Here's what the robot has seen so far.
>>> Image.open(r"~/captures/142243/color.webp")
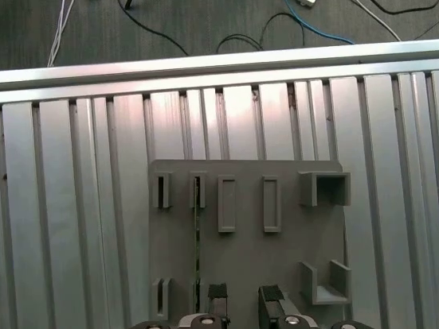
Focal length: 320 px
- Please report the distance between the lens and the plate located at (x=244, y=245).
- 13.0 in
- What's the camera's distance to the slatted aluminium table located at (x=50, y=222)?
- 13.2 in
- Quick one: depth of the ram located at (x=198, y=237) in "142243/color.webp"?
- 12.9 in
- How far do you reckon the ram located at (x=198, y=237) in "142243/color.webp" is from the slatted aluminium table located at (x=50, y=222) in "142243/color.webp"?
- 6.3 in
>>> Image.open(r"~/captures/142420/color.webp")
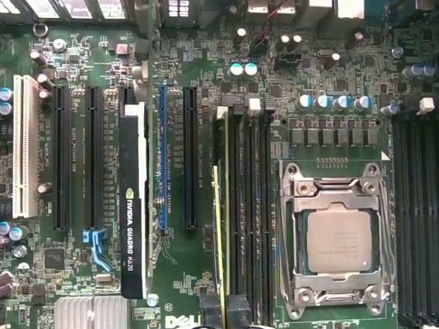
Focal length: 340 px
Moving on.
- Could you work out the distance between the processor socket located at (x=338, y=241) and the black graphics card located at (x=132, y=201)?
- 5.6 in
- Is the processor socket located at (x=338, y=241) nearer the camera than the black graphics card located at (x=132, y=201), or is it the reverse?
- The black graphics card
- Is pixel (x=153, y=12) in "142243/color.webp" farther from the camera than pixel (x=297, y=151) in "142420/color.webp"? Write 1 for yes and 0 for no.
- 1
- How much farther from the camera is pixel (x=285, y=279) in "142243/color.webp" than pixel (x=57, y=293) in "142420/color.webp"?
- 4.8 in
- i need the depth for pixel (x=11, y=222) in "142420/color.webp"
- 7.9 in
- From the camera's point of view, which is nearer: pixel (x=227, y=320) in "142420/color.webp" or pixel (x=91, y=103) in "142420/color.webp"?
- Pixel (x=227, y=320) in "142420/color.webp"
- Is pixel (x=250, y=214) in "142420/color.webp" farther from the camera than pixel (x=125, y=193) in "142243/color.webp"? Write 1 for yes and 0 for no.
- 0
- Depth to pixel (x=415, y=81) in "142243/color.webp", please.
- 14.0 in
